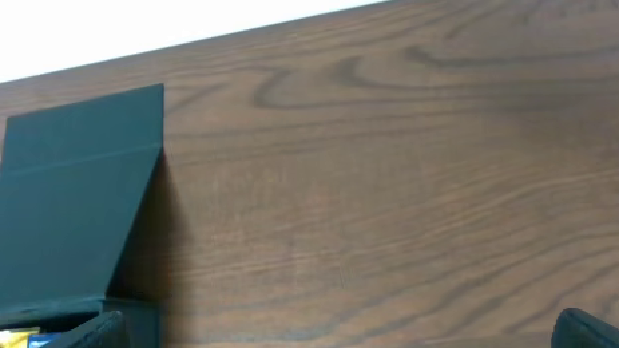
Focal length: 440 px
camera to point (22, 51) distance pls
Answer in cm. 54 centimeters
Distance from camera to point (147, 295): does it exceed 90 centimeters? No
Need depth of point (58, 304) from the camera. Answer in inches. 14 inches
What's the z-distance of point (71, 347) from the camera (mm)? 81 millimeters
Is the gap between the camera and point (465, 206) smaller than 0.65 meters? Yes
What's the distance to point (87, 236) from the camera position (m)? 0.40 meters
